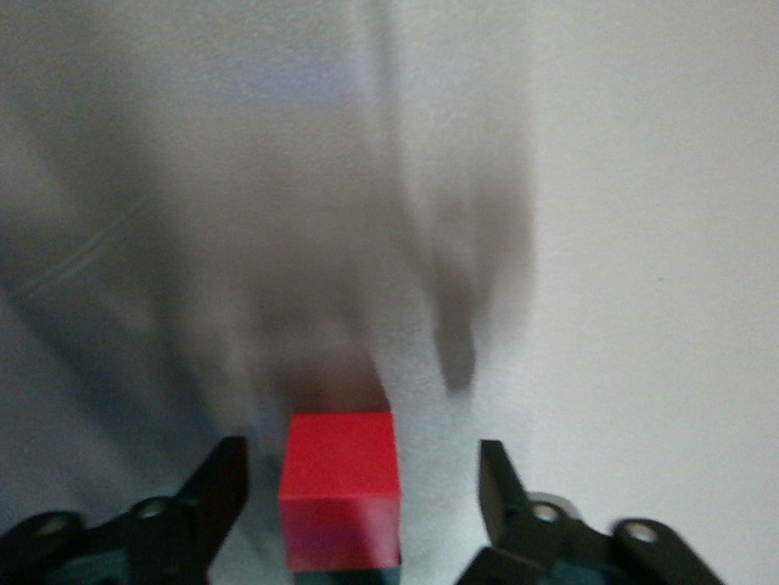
Robot, is the small bright red plastic cube under 2.6 centimetres from your finger tips? Format: JSON
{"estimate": false}
